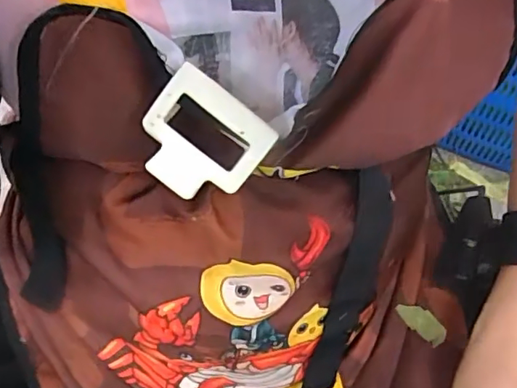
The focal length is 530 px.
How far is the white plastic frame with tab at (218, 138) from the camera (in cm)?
22.5
